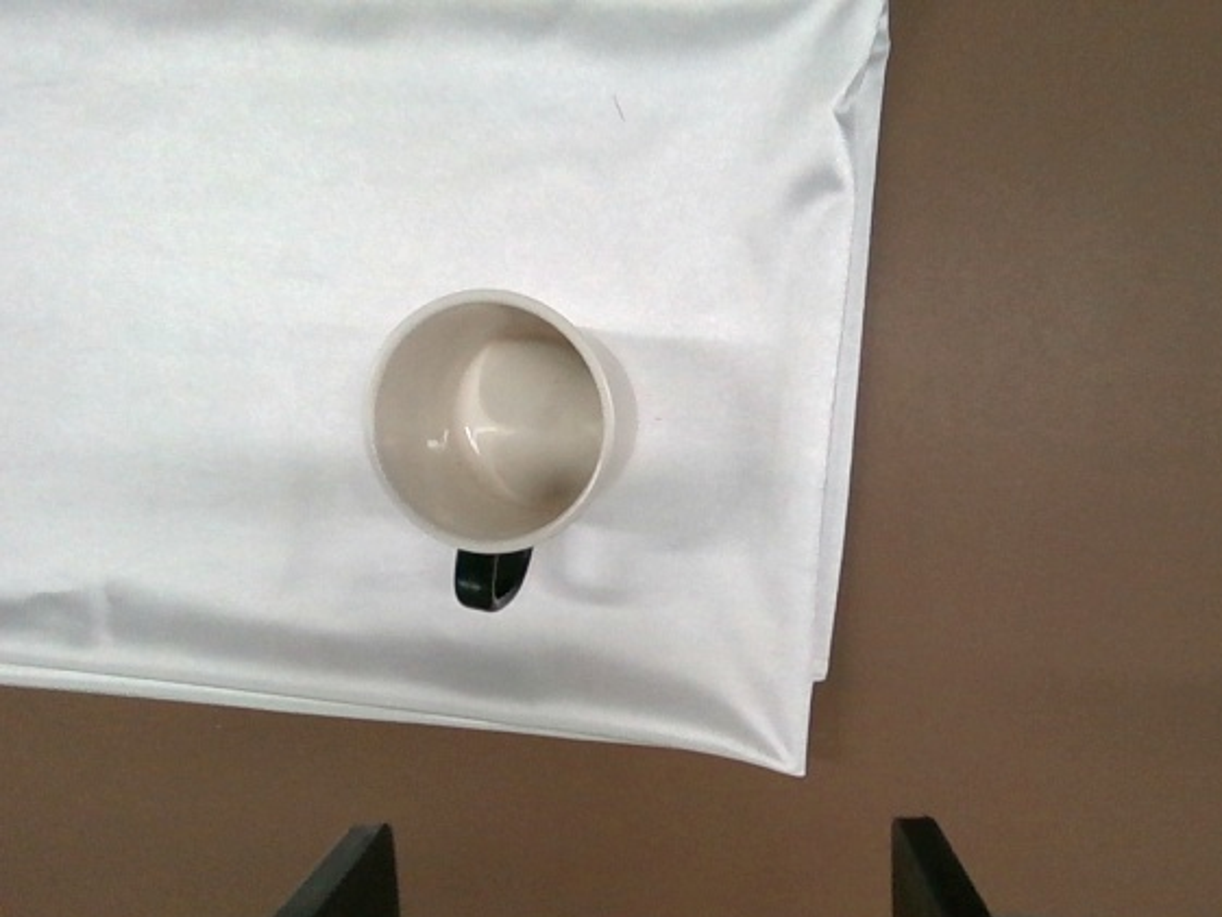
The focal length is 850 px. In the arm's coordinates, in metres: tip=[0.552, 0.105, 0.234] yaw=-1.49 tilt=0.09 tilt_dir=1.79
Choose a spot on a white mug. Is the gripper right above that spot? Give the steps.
White mug: at (493, 421)
Where the gripper would land: (719, 592)
Error right in the image ≈ -0.104 m
Error up in the image ≈ 0.080 m
Image right, in the arm's axes = (cos(yaw), sin(yaw)) = (cos(-1.49), sin(-1.49)) = (0.081, -0.997)
Image up, in the arm's axes = (-sin(yaw), cos(yaw)) = (0.997, 0.081)
Move = error right × image right + error up × image up = -0.104 × (0.081, -0.997) + 0.080 × (0.997, 0.081) = (0.071, 0.110) m
Target = tip + move = (0.552, 0.105) + (0.071, 0.110) = (0.623, 0.215) m
Length of the move = √(0.071² + 0.110²) = 0.131 m
Lined up (within 0.02 m)? 0.131 ≥ 0.02, so no
